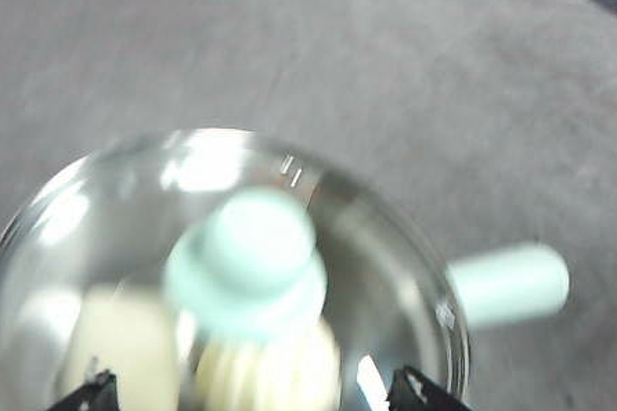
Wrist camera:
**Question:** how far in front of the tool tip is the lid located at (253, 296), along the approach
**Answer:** About 57 mm

